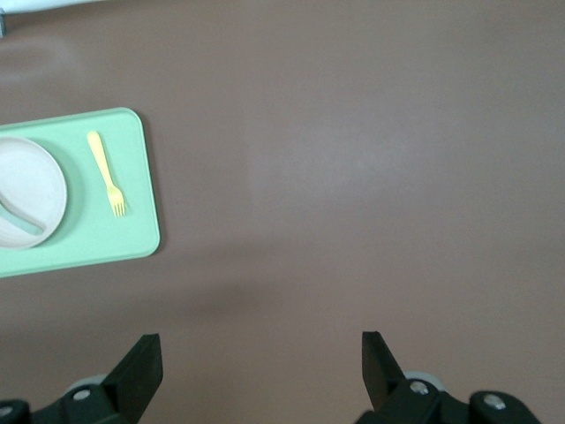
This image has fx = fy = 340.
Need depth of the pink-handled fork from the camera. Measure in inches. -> pink-handled fork not found
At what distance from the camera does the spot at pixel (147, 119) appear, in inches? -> 23.9
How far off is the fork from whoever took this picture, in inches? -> 23.9
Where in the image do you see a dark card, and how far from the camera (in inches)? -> not in frame
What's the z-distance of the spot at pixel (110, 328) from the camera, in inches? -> 24.7
